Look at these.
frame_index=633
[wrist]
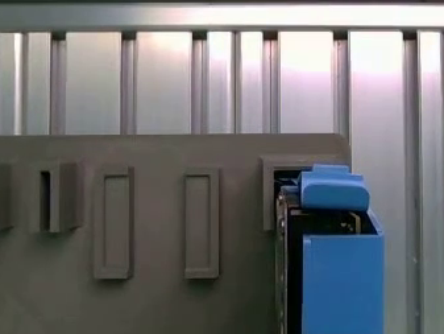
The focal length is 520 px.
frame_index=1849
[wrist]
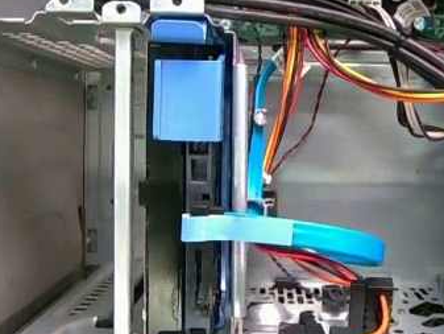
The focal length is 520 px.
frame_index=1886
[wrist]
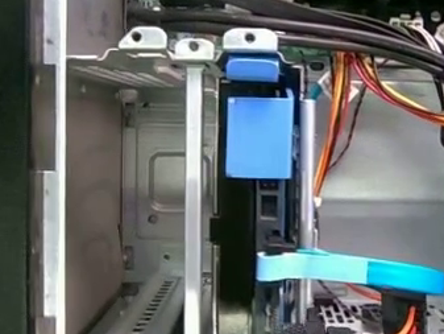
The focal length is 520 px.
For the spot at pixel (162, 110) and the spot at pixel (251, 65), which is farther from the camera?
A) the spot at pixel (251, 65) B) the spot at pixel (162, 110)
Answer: B
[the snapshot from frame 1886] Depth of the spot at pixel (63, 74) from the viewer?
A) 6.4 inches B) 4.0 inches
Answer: A
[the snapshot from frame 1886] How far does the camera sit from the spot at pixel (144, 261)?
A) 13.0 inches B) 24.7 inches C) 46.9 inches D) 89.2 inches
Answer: A
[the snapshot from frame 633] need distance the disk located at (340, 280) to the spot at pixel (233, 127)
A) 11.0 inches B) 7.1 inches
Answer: B
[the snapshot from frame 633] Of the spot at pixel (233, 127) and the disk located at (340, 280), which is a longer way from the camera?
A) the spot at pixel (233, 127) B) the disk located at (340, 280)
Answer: A
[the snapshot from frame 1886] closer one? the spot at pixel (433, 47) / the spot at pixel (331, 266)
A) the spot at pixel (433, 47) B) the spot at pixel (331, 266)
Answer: B
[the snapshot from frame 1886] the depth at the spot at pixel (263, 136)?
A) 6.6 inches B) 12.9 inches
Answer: A
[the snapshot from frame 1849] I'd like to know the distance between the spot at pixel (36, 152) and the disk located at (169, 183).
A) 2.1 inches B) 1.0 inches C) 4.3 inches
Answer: C
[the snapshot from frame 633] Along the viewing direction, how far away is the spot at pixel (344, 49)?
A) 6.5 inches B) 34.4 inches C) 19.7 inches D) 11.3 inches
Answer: D
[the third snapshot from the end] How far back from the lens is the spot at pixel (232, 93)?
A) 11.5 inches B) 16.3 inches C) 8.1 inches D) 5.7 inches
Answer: A
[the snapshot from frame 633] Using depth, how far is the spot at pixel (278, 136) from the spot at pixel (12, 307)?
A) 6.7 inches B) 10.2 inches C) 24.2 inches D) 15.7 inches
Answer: A
